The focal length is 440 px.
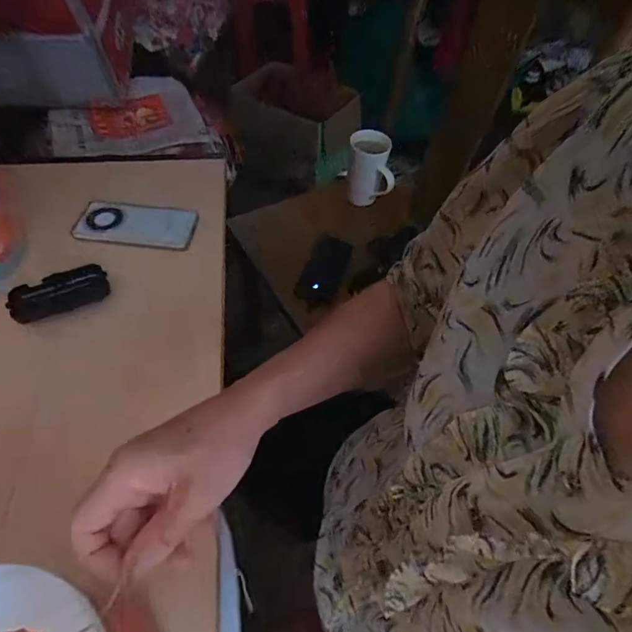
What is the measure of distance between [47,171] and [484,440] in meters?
0.79

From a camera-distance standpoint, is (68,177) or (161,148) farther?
(161,148)

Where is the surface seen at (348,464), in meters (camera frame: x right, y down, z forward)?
(0.036, 0.165, 0.490)

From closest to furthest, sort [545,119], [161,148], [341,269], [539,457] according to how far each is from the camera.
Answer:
[539,457]
[545,119]
[341,269]
[161,148]

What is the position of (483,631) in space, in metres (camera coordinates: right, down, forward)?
(0.083, 0.155, 0.217)

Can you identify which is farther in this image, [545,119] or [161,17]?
[161,17]

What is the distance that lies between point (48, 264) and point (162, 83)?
0.76m

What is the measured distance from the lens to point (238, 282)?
84.6cm

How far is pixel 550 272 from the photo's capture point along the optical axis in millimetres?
244

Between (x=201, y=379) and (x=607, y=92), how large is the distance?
0.69m

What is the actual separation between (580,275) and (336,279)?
26.92 inches

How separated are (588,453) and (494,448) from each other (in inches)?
1.99

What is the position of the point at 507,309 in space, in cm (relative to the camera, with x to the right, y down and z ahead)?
(11.5, -0.4, 26.2)

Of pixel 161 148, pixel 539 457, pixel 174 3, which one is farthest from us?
pixel 174 3

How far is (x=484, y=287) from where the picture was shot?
0.922ft

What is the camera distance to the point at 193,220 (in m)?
0.66

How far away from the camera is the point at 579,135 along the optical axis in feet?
0.80

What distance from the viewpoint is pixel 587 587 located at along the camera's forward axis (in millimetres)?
175

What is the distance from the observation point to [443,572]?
239 millimetres

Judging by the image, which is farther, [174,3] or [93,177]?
[174,3]

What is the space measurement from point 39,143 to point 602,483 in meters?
1.19

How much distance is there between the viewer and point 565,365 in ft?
0.69

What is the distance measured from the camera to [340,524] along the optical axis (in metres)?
0.44
